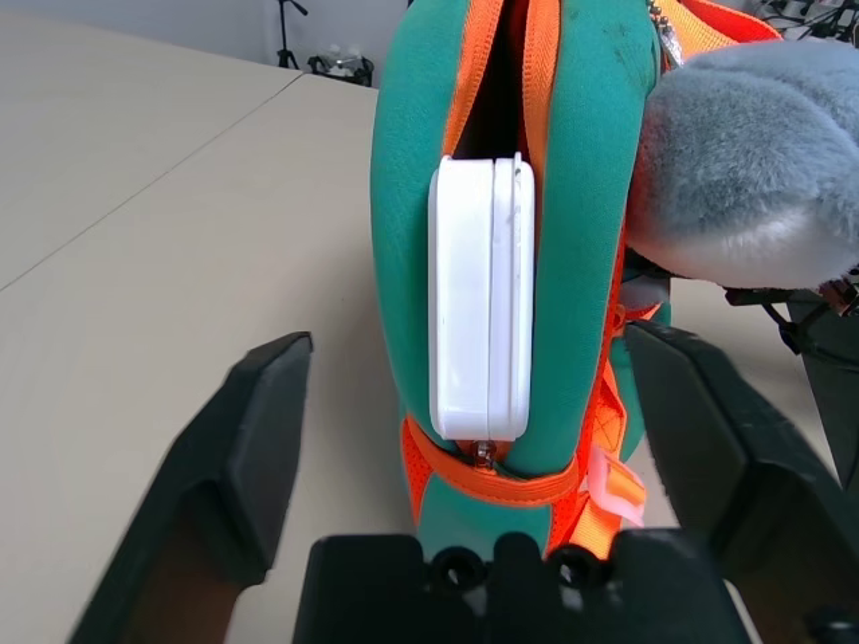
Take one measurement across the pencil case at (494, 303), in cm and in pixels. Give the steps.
True size ≈ 3.0 cm
Endpoints: (428, 303), (533, 303)
Size in the image = 533 - 428 = 105 px
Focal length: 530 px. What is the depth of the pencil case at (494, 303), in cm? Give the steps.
Depth = focal length * true size / size in the image = 530 * 3.0 / 105 = 15.1 cm
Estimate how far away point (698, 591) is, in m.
0.061
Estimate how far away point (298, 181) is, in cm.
53.2
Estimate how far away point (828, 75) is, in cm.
13.1
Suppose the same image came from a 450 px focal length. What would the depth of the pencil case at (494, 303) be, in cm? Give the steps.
Depth = focal length * true size / size in the image = 450 * 3.0 / 105 = 12.9 cm
